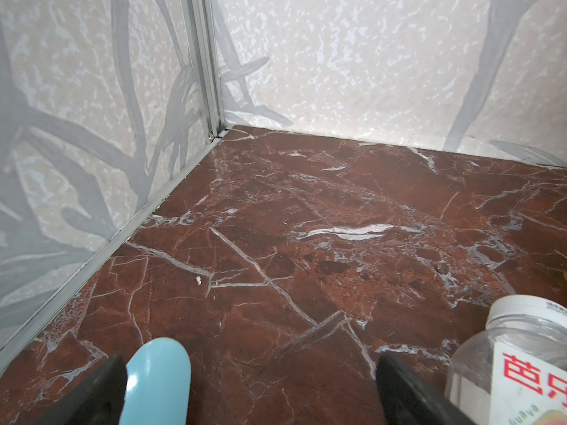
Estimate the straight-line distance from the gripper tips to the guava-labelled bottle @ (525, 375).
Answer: around 13.9 centimeters
